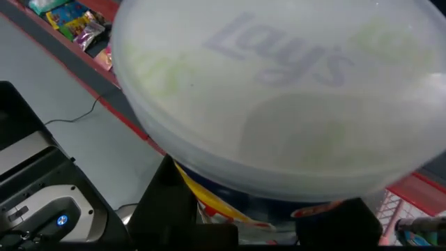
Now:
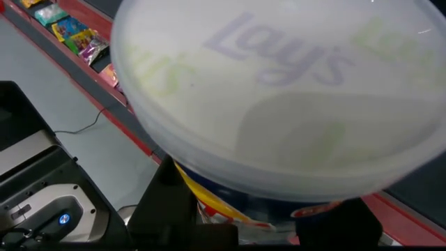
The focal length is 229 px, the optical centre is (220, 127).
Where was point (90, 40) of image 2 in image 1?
[84, 27]
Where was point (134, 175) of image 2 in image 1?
[131, 159]
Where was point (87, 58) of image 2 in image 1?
[81, 44]
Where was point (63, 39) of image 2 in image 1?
[58, 26]
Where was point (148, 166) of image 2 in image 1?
[143, 150]
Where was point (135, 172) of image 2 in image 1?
[131, 156]
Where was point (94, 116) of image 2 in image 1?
[90, 104]
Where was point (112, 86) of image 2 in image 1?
[106, 69]
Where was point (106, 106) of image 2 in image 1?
[102, 93]
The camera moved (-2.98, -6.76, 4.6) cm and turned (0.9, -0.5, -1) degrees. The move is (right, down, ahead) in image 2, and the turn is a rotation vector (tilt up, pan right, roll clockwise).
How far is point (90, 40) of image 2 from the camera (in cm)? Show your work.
In image 1: (84, 27)
Lens distortion: small
Without the rotation = (84, 27) rotated by (-0.9, 0.5, 1) degrees = (89, 29)
Shift in y = 29 - 40 = -11 px
Pixels from centre = 29 - 127 = -98 px
Depth = (focal length · move down - pixels from centre · move ahead) / shift = (229 · (-6.76) - (-98) · 4.6) / (-11) = (-1548.04 - (-450.8)) / (-11) = -1097.24 / (-11) = 99.7 cm
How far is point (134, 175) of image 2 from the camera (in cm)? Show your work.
In image 1: (131, 159)
Lens distortion: small
Without the rotation = (131, 159) rotated by (-0.9, 0.5, 1) degrees = (133, 161)
Shift in y = 161 - 175 = -14 px
Pixels from centre = 161 - 127 = 34 px
Depth = (focal length · move down - pixels from centre · move ahead) / shift = (229 · (-6.76) - 34 · 4.6) / (-14) = (-1548.04 - 156.4) / (-14) = -1704.44 / (-14) = 121.7 cm
